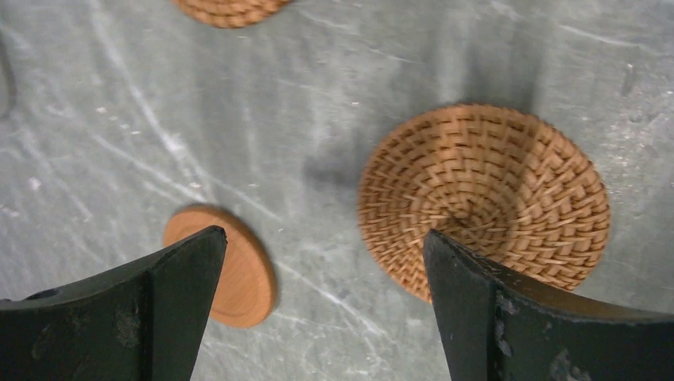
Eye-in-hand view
1. I want to know how far point (81,363) is from the camera.
Options: 0.5 inches | 0.9 inches | 1.5 inches | 2.6 inches
2.6 inches
2. Point (610,21) vs point (54,178): is the first one nearer the camera?
Options: No | Yes
Yes
3. Of point (464,341) and point (24,245), which one is farther from the camera?
Options: point (464,341) | point (24,245)
point (24,245)
4. Depth-wise, point (633,175) or point (315,254): which comes first?
Options: point (633,175) | point (315,254)
point (633,175)
5. Work out how far point (464,341) is from point (24,245).
Options: 26.5 inches | 17.2 inches
17.2 inches
6. Point (81,363) to point (315,254), how far?
Options: 1.3 inches | 5.2 inches | 2.6 inches | 10.3 inches
5.2 inches
